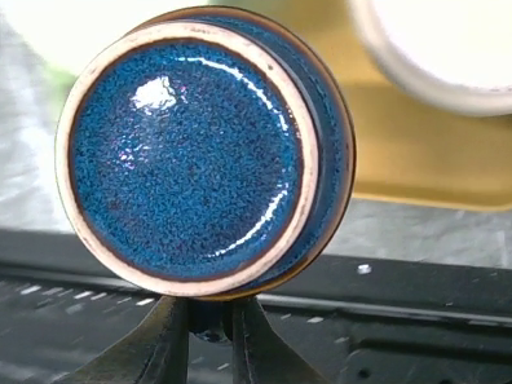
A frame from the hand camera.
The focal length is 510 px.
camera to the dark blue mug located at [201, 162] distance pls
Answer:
95 mm.
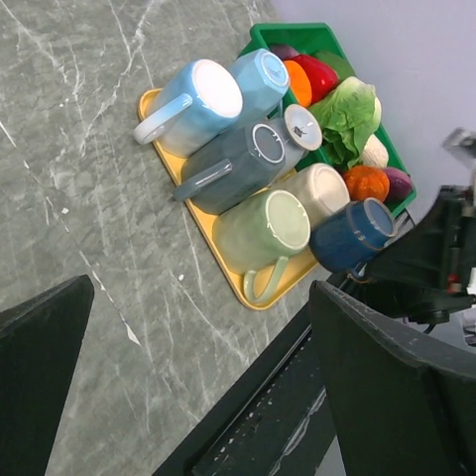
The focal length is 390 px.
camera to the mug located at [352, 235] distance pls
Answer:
419 mm.
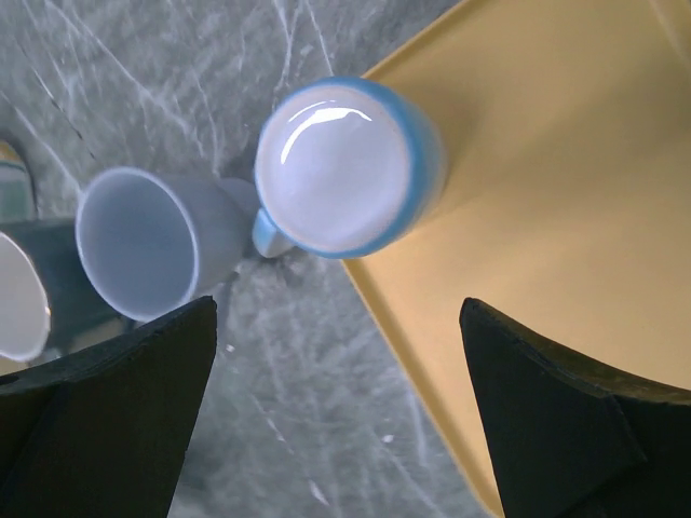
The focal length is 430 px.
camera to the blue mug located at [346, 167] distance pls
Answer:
184 mm.
